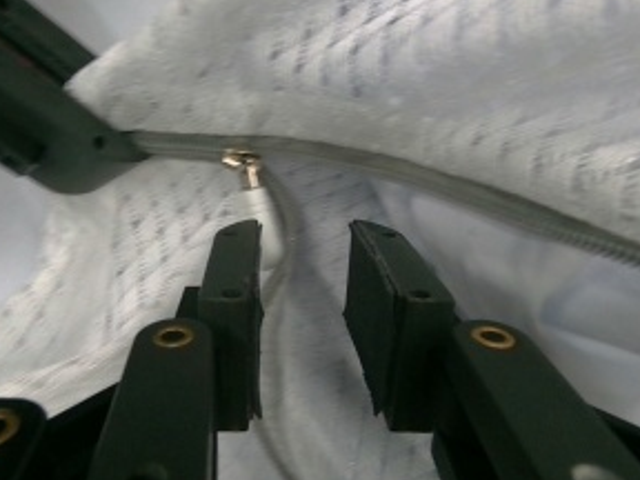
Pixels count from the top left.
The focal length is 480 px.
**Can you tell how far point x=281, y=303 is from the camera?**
114 mm.

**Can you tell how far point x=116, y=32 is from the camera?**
156 mm.

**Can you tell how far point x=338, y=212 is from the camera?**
106 mm.

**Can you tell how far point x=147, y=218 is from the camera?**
115 mm.

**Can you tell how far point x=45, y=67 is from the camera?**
89 mm.

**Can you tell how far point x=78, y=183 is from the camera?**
99 mm.

